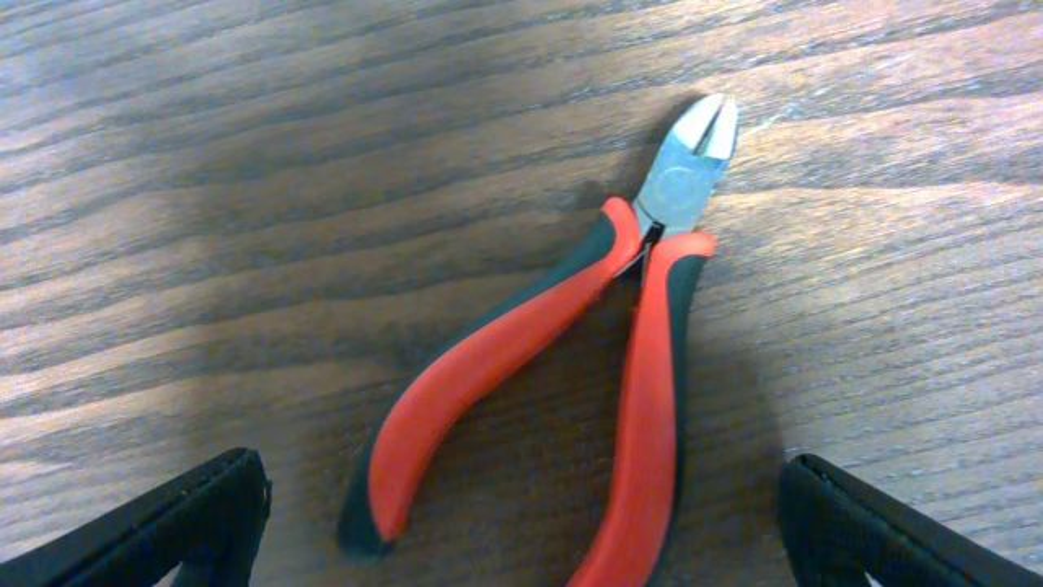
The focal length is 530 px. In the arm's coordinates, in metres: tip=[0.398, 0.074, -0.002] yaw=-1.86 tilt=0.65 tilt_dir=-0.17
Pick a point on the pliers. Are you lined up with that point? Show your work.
Pliers: pixel (642, 230)
Spot straight below the gripper: (524, 474)
Error right in the picture ≈ 0.024 m
Error up in the picture ≈ 0.047 m
Picture right, in the arm's axes = (cos(yaw), sin(yaw)) = (cos(-1.86), sin(-1.86)) = (-0.285, -0.958)
Picture up, in the arm's axes = (-sin(yaw), cos(yaw)) = (0.958, -0.285)
Move = error right * picture right + error up * picture up = 0.024 * (-0.285, -0.958) + 0.047 * (0.958, -0.285) = (0.038, -0.036) m
Target = tip + move = (0.398, 0.074) + (0.038, -0.036) = (0.436, 0.038) m
Distance to move = sqrt(0.038^2 + (-0.036)^2) = 0.052 m
Lined up (within 0.02 m)? 0.052 >= 0.02, so no
